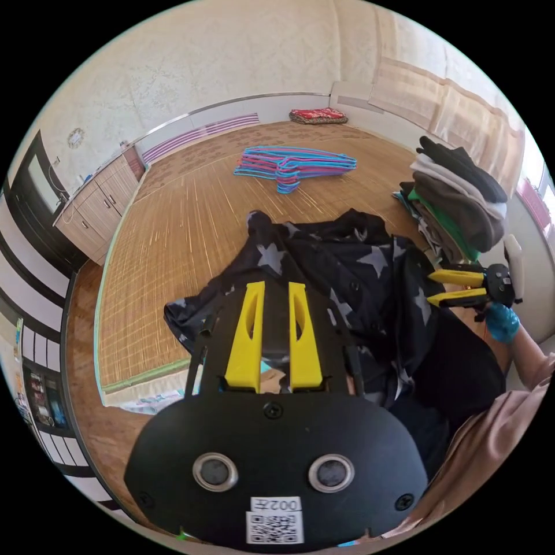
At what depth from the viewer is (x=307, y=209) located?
22.93 inches

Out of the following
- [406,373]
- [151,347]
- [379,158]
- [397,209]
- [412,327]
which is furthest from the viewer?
[379,158]

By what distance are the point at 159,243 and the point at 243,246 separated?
408 millimetres

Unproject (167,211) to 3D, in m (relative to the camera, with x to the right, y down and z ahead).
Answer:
(-0.605, -0.381, 0.706)

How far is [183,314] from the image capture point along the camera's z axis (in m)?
0.384

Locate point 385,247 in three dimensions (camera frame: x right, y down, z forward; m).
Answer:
(0.294, -0.096, 0.391)

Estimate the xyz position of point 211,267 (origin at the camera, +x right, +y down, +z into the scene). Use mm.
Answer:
(-213, -47, 487)

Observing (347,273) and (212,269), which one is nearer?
(347,273)

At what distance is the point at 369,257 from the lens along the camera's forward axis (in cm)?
38.7

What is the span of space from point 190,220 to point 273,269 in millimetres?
491

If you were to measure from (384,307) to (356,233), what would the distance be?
21.7 cm

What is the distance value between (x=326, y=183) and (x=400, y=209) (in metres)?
0.374

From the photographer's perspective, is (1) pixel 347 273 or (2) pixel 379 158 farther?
(2) pixel 379 158

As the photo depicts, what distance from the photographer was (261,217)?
48.9cm

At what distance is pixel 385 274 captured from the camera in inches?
14.47

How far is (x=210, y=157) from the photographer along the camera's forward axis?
3.522 ft

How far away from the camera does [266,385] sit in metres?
0.314

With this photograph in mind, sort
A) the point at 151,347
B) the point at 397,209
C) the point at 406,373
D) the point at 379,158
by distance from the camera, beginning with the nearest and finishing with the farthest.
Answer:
1. the point at 406,373
2. the point at 151,347
3. the point at 397,209
4. the point at 379,158

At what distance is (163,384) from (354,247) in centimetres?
63.1

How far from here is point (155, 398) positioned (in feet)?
1.003

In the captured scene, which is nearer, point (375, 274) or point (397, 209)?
point (375, 274)

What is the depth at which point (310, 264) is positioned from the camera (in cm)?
40.9

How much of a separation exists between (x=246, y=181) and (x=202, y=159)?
2.603 ft
